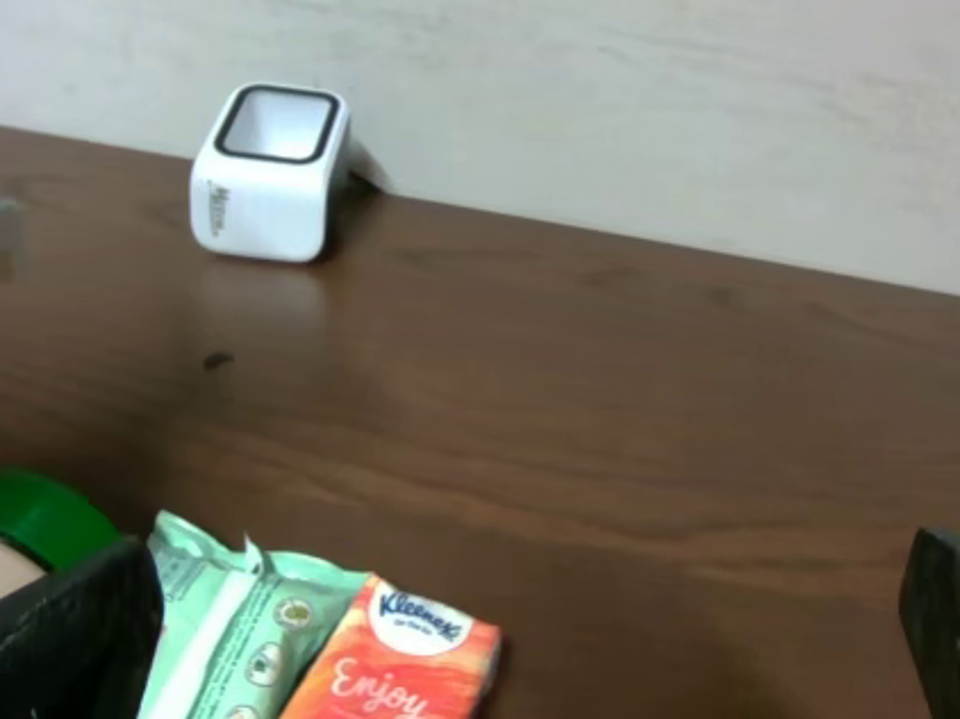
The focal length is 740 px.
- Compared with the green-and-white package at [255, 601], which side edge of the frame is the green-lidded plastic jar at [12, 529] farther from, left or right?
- right
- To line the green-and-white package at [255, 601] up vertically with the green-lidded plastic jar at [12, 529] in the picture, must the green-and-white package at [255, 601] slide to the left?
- yes
